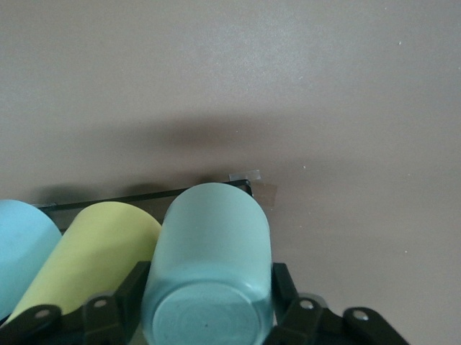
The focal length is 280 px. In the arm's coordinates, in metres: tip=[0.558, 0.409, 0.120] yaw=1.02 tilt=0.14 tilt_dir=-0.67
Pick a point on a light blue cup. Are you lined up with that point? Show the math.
Light blue cup: pixel (207, 294)
Going straight down, the gripper lands at: (213, 274)
Error right in the picture: about 0.001 m
Error up in the picture: about 0.022 m (measured parallel to the ground, though from here the point appears below the landing spot)
Picture right, in the arm's axes = (cos(yaw), sin(yaw)) = (cos(1.02), sin(1.02)) = (0.523, 0.852)
Picture up, in the arm's axes = (-sin(yaw), cos(yaw)) = (-0.852, 0.523)
Move = error right * picture right + error up * picture up = 0.001 * (0.523, 0.852) + 0.022 * (-0.852, 0.523) = (-0.018, 0.012) m
Goal = tip + move = (0.558, 0.409) + (-0.018, 0.012) = (0.540, 0.421) m
Distance to move = sqrt((-0.018)^2 + 0.012^2) = 0.022 m
Lined up (within 0.02 m)? 0.022 >= 0.02, so no
